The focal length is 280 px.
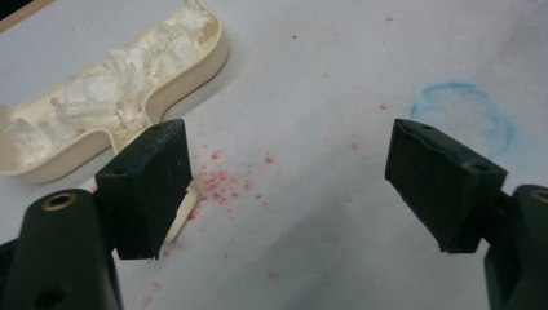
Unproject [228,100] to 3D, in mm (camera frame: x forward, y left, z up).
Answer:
(180, 29, 35)

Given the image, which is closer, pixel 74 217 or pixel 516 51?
pixel 74 217

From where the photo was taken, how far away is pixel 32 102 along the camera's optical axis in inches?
8.66

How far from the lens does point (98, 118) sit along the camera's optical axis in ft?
0.557

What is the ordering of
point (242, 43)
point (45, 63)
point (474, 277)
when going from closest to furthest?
point (474, 277)
point (242, 43)
point (45, 63)

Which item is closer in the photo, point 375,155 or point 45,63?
point 375,155

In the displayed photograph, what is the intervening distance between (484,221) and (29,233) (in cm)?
10.6

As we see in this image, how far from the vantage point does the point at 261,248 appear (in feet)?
0.431

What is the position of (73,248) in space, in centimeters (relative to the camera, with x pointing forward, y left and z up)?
(5.4, 3.9, -1.8)

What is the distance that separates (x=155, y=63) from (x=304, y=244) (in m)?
0.144

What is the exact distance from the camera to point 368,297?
11.3 centimetres

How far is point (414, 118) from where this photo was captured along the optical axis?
145 mm

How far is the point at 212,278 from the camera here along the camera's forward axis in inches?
5.10

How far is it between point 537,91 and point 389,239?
0.349ft

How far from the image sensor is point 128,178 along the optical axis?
6.9cm

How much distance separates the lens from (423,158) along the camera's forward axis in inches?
3.34

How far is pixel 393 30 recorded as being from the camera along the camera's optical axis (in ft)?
0.580

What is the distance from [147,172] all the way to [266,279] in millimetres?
77

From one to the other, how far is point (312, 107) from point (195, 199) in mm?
83

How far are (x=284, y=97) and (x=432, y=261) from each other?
113mm

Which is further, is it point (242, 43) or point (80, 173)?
point (242, 43)

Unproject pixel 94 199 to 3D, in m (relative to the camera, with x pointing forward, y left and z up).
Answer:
(0.070, 0.045, -0.011)

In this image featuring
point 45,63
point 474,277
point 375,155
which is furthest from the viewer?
point 45,63
